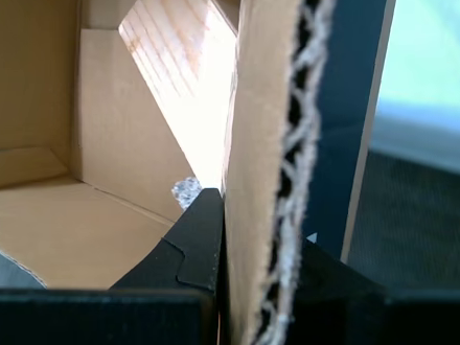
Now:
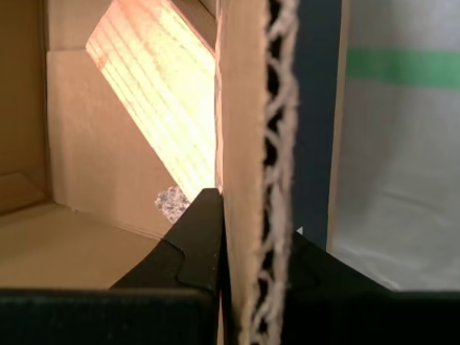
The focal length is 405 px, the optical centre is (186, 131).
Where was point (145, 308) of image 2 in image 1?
on the gripper
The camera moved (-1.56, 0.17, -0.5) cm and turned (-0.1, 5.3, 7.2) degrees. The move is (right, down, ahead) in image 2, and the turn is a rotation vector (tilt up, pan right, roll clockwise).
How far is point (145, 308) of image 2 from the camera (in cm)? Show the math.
Match in image 1: it moves with the camera, so can't triangulate
Depth ≈ 3.4 cm
